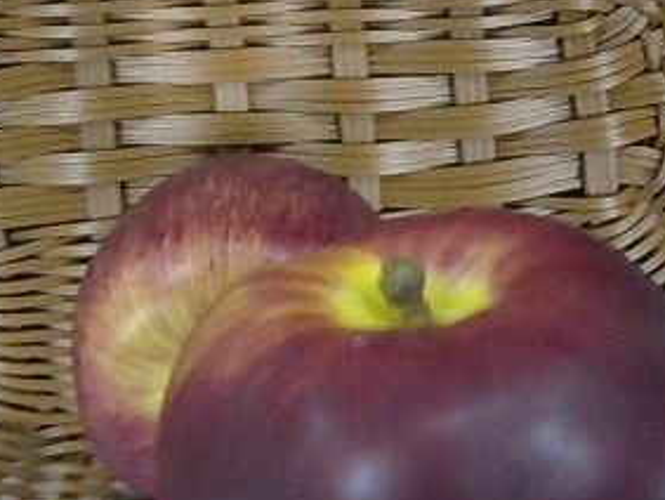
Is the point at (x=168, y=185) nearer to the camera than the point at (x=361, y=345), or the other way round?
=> Going with the point at (x=361, y=345).
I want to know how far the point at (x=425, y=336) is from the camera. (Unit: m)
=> It's 0.139 meters away.
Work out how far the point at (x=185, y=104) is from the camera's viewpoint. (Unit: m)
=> It's about 0.281 meters away.
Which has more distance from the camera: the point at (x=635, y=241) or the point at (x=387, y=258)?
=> It's the point at (x=635, y=241).
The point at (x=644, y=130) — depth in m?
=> Estimated at 0.287 meters.
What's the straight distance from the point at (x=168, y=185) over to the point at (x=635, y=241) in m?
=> Best guess: 0.128 meters.
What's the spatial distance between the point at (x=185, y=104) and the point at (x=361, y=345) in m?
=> Somewhere around 0.157 meters.
